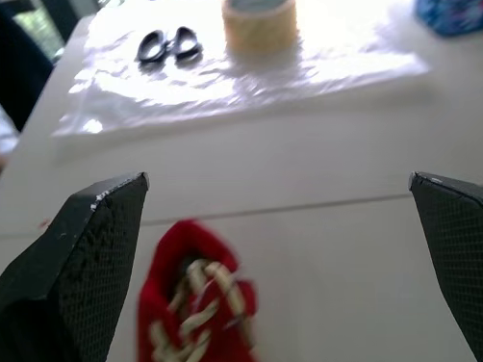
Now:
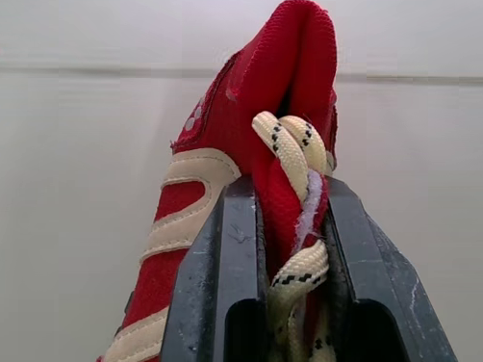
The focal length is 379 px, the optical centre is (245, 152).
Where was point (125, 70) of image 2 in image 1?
hidden
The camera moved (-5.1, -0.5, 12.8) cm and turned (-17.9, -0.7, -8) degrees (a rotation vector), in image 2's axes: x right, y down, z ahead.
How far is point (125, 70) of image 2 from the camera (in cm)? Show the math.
Same point in image 1: hidden, so can't triangulate
Depth: about 19.6 cm
